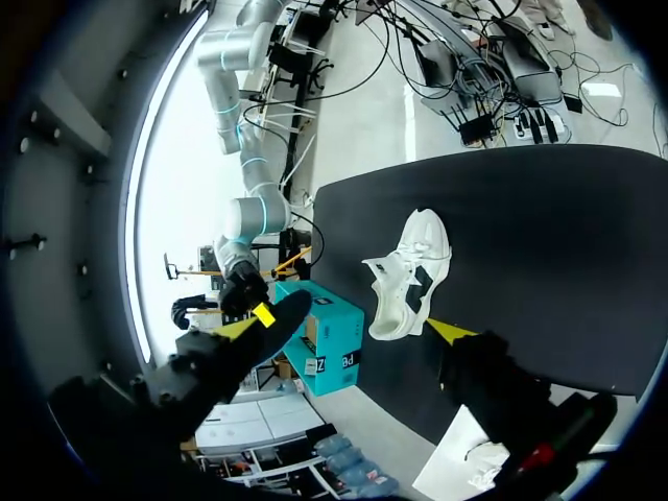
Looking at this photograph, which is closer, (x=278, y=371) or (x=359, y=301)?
(x=359, y=301)

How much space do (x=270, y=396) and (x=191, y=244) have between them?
2.618 meters

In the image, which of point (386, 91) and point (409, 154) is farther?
point (386, 91)

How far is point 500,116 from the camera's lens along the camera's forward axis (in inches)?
28.21

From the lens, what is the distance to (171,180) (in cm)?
237.9

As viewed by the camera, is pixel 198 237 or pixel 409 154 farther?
pixel 198 237

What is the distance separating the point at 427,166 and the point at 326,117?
2526mm

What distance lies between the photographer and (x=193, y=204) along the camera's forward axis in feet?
8.547

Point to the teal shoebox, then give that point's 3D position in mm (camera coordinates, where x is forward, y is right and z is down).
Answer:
(329, 351), at (570, -28, 299)

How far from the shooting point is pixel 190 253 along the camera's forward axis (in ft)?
8.685

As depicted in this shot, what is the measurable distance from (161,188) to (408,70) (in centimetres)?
333.7

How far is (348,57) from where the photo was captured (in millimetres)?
2038

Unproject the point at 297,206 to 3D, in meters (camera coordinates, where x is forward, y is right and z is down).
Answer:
(3.129, -0.597, -0.568)

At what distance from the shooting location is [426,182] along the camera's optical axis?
45.7 centimetres

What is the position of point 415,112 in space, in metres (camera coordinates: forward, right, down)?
(1.317, 0.557, -0.966)

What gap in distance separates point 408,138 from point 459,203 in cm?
125.2

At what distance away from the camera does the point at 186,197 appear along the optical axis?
2.539m

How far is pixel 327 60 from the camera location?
251.4 centimetres
